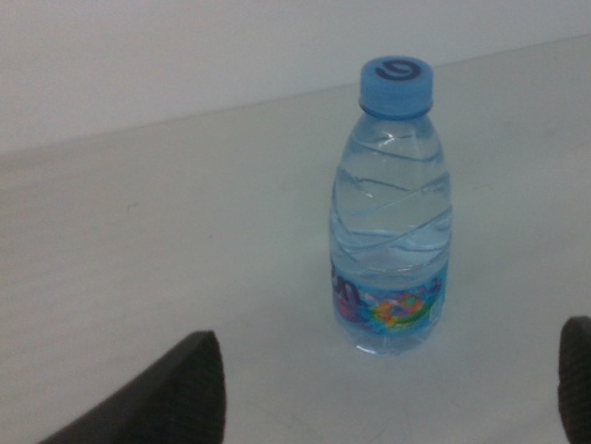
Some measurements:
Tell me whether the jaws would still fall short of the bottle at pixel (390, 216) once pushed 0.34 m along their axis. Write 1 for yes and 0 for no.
0

